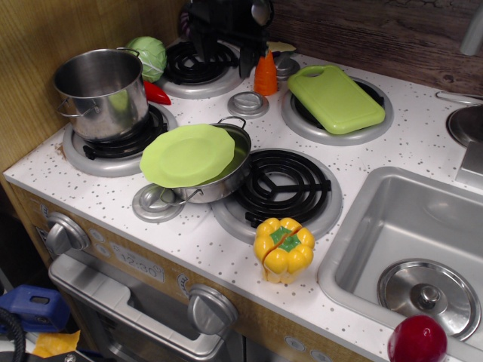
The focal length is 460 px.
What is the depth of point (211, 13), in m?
0.471
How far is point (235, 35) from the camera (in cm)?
50.0
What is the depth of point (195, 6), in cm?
49.5
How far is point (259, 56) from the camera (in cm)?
49.8
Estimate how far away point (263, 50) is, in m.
0.491
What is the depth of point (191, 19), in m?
0.511
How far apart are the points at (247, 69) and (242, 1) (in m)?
0.075
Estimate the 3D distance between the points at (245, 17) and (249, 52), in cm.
3.7
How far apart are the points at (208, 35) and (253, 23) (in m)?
0.067
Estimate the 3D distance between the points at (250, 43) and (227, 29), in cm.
2.8
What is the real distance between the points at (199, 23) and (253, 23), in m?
0.062
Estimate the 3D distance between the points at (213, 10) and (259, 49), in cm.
6.3
